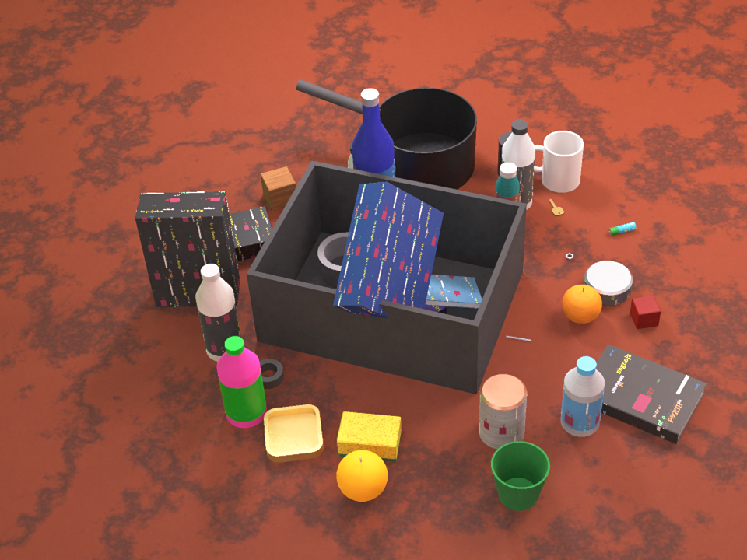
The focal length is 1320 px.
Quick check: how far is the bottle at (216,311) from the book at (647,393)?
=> 0.72 meters
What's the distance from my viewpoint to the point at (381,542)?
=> 2.01 meters
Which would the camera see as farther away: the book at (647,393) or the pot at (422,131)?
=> The pot
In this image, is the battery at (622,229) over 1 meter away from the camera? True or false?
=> True
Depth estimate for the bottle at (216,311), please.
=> 2.19 meters
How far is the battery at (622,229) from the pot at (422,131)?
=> 0.48 meters
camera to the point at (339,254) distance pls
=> 2.44 meters
